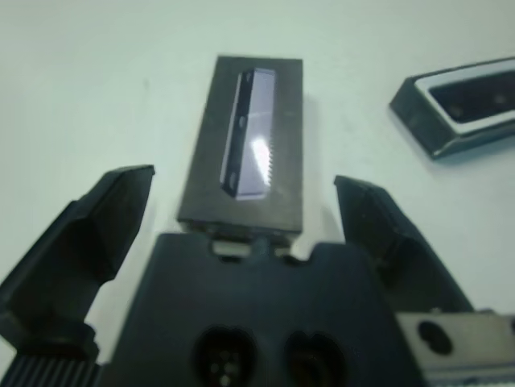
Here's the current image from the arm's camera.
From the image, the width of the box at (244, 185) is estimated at 5.0 centimetres.
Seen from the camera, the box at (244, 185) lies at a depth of 10.4 centimetres.
